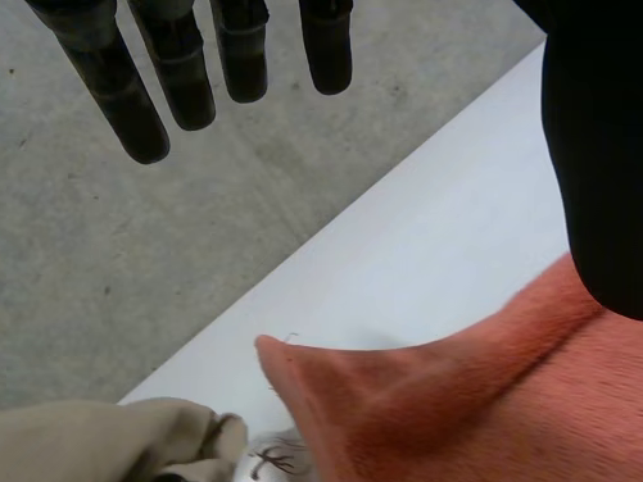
What is the distance between the camera and point (284, 27)? Reply in plain English.
In camera coordinates, point (284, 27) has a depth of 59.0 centimeters.
Checking: how far is point (326, 289) from point (516, 42)? Reply in plain English.
Taking depth into account, point (326, 289) and point (516, 42) are 51.2 centimeters apart.
Is point (361, 219) more than 100 centimeters from where the picture was taken?
No
